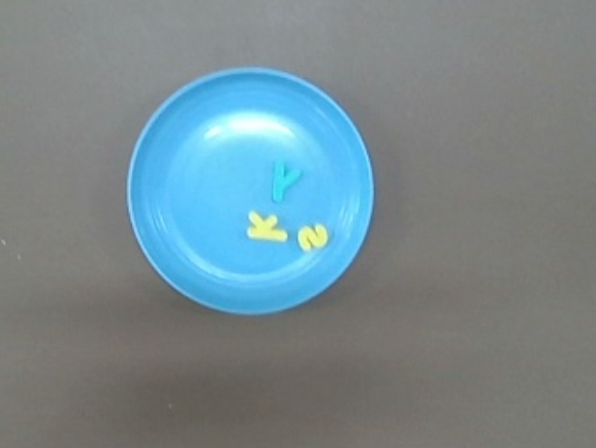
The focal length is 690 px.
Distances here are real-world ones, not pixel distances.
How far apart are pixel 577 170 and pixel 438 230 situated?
0.411 ft

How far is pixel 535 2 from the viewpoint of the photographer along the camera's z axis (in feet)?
1.874

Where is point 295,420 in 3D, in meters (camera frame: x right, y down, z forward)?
(-0.003, 0.174, 0.603)

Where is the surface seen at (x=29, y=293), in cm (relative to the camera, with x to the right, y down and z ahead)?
(-23.2, 6.0, 57.0)

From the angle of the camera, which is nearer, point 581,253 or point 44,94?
point 44,94

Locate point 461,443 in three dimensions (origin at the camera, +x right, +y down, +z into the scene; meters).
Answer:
(0.144, 0.196, 0.618)

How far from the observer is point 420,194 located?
585 mm

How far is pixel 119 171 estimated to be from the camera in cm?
56.2

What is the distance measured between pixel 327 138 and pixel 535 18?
19.4 centimetres

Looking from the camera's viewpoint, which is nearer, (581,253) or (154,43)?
(154,43)

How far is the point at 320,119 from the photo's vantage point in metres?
0.556

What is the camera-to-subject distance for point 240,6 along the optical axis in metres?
0.553

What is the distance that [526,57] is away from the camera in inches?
22.70

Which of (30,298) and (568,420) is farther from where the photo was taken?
(568,420)

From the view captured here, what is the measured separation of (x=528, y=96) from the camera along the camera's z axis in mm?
581

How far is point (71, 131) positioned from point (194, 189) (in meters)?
0.114

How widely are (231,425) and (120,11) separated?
0.365m

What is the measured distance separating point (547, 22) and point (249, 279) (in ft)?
1.050

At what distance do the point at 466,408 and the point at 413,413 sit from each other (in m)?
0.047

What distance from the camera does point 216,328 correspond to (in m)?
0.587

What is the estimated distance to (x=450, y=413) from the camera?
0.613m
